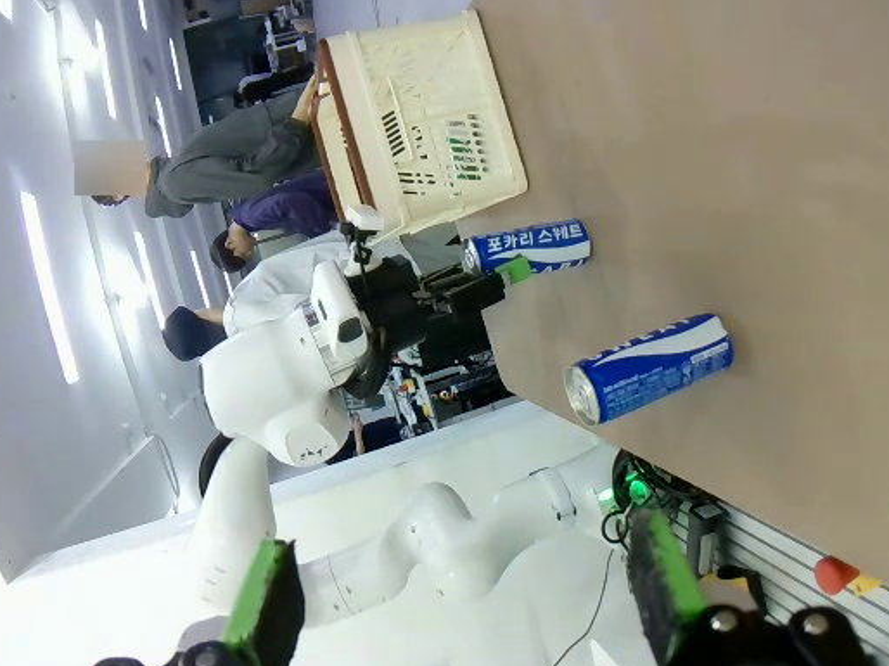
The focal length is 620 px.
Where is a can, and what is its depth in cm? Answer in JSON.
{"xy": [666, 360], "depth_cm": 46.4}
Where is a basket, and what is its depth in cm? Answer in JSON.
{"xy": [412, 127], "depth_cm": 71.0}
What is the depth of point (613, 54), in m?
0.489
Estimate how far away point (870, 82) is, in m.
0.263
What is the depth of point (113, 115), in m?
4.265
